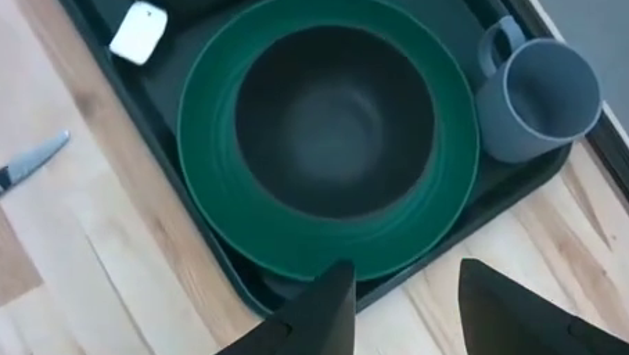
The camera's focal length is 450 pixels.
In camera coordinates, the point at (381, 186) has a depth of 35.1 cm.
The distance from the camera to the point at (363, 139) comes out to 38.7 cm.
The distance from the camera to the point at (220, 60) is 39.6 cm.
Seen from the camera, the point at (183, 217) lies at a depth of 39.8 cm.
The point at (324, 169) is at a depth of 38.9 cm.
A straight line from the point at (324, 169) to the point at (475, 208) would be 14.2 cm long.
